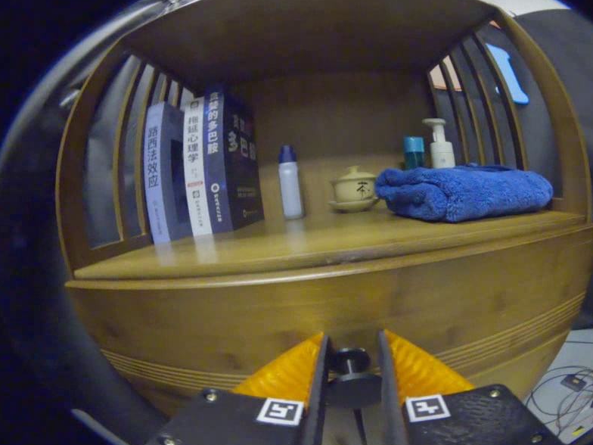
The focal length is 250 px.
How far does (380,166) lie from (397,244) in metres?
0.50

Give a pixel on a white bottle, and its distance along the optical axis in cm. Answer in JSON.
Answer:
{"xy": [290, 183], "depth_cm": 45.4}

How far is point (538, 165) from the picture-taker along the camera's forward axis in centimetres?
53.2

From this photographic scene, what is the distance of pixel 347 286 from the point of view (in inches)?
5.23

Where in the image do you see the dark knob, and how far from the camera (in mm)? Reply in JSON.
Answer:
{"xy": [352, 361], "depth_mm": 123}

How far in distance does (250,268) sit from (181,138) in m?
0.34

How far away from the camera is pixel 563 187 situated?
0.511 feet

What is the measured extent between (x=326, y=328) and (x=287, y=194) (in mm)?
343

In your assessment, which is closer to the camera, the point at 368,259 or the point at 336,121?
the point at 368,259

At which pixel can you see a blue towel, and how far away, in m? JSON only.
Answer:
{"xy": [462, 193], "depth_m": 0.173}

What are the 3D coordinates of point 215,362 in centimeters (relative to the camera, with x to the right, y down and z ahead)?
(-6.7, 11.2, 14.8)

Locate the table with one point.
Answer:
(318, 244)

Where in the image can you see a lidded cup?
(354,189)

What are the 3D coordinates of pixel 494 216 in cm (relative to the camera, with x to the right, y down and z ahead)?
(18.2, -1.0, 17.8)

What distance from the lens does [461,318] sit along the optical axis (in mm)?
131

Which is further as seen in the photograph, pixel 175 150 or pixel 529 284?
pixel 175 150

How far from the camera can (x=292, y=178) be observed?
456mm

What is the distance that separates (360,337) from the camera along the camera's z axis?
0.14 metres

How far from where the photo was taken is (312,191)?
600 millimetres

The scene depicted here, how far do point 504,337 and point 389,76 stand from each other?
65.4 centimetres

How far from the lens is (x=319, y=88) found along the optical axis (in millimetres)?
569

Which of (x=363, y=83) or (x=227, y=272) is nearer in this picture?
(x=227, y=272)
